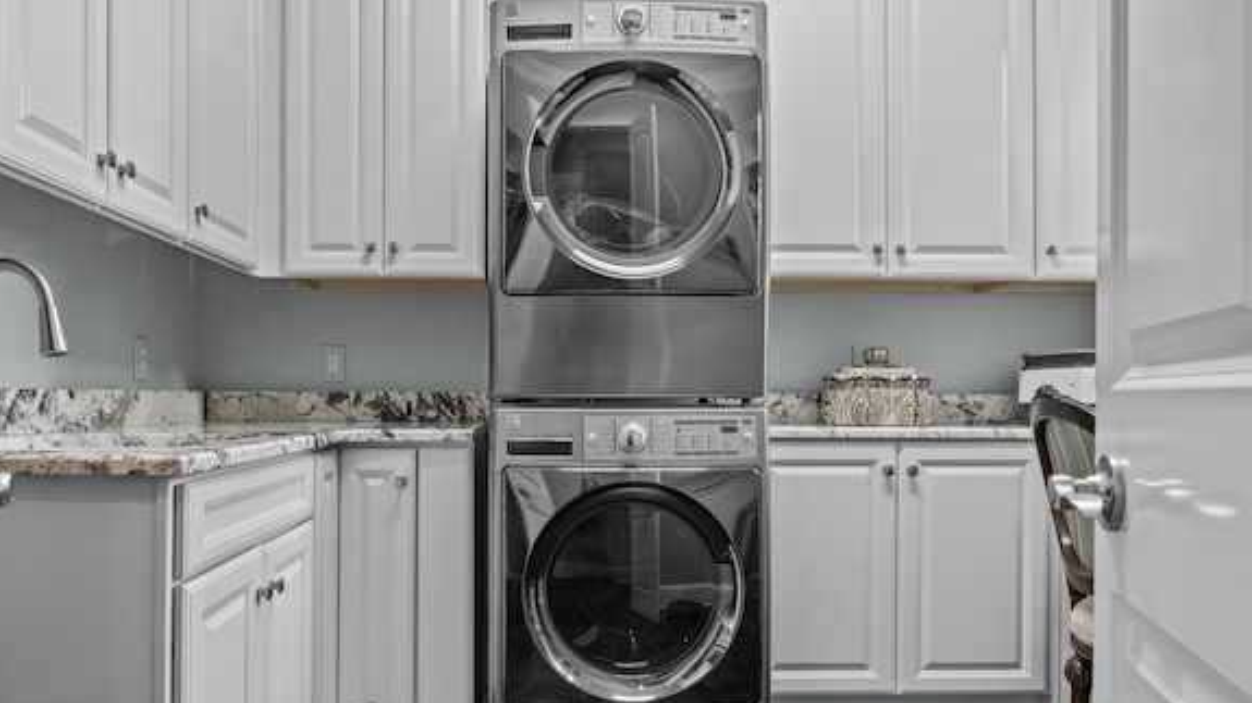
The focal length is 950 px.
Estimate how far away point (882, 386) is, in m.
2.895
